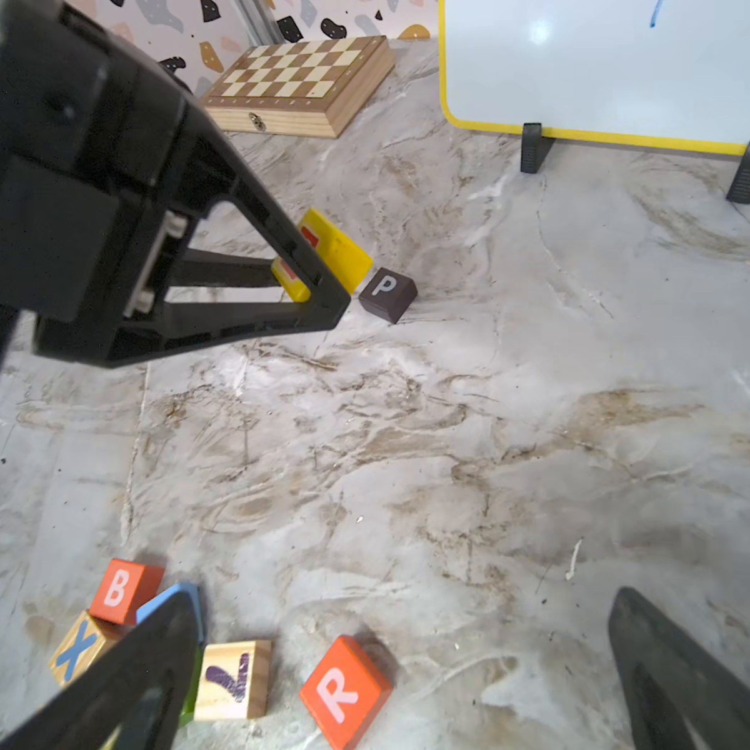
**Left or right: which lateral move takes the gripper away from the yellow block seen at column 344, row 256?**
right

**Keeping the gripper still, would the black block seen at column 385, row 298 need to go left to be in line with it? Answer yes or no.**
no

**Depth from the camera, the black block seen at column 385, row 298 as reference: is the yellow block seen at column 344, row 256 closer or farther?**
closer

